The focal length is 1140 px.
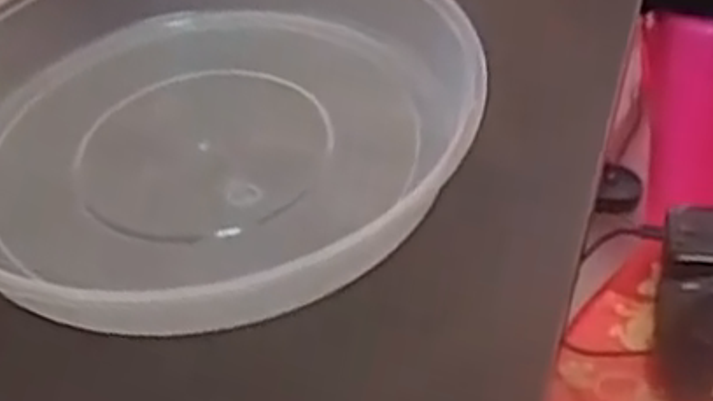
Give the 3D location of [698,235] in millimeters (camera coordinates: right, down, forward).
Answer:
(236, 24, 788)

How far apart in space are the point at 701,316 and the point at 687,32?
457 mm

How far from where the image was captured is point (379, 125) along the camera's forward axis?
498 millimetres

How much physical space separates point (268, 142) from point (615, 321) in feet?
1.311

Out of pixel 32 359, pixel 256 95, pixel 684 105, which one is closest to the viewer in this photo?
pixel 32 359

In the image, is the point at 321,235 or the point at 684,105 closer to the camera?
the point at 321,235

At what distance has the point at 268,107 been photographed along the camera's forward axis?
1.666ft

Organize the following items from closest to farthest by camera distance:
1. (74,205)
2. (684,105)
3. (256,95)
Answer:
(74,205) → (256,95) → (684,105)

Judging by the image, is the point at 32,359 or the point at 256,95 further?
the point at 256,95

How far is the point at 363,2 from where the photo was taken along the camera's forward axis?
0.540 meters

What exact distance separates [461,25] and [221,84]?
0.113 metres

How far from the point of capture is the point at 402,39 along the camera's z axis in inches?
20.62

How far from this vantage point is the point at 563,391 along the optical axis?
0.771 metres

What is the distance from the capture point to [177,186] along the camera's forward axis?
0.475 m

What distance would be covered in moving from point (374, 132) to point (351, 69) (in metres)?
0.046

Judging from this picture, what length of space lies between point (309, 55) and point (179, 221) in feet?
0.389

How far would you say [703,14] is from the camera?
1.069 meters

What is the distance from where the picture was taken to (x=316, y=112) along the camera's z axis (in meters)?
0.503

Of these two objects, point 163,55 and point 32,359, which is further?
point 163,55

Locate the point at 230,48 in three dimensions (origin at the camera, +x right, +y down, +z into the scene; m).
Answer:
(-0.060, -0.072, 0.540)

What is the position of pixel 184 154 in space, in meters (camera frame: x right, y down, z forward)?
(-0.073, -0.019, 0.487)

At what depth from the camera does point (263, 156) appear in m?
0.483

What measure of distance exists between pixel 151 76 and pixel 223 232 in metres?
0.107
